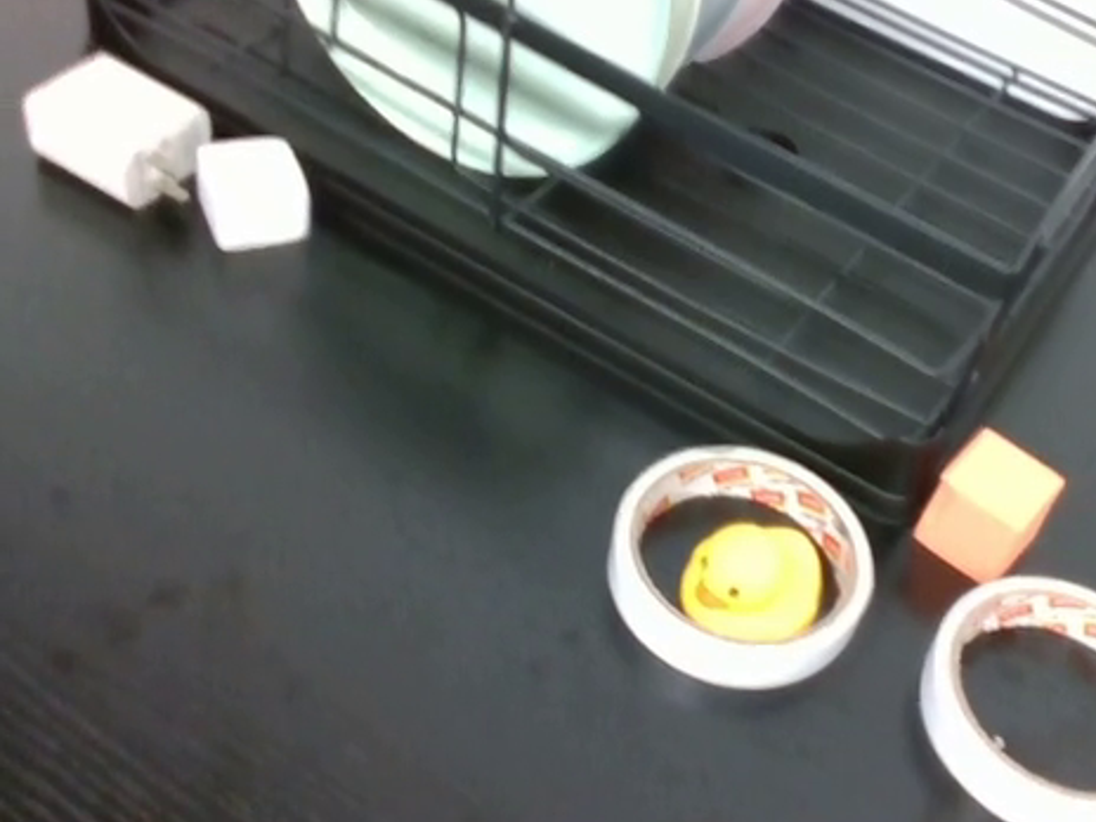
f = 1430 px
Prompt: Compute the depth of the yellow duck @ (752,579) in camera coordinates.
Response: roughly 48.1 centimeters

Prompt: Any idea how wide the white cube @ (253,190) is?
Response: roughly 3.9 centimeters

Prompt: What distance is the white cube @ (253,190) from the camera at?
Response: roughly 56.9 centimeters

